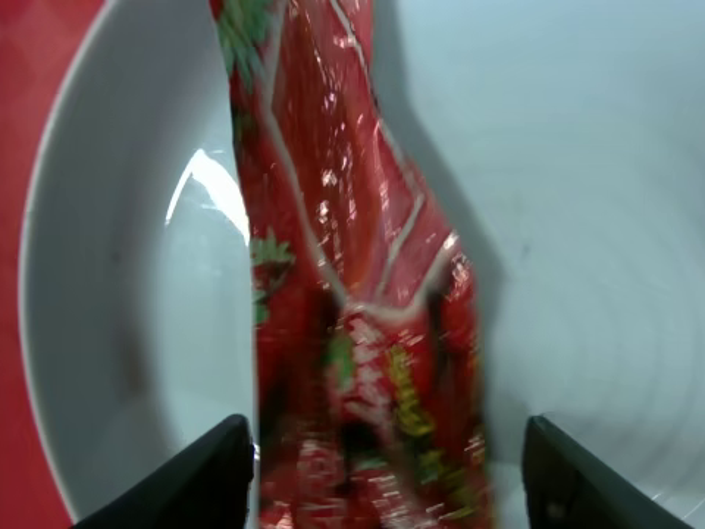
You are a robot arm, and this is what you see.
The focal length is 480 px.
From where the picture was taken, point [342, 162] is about 8.5 cm away.
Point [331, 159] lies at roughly 8.6 cm from the camera.
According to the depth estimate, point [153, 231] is 10.0 cm from the camera.
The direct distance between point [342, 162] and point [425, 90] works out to 2.1 cm.
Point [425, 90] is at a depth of 8.8 cm.
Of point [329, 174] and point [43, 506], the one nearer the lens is point [329, 174].
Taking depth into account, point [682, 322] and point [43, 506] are 16.0 cm apart.
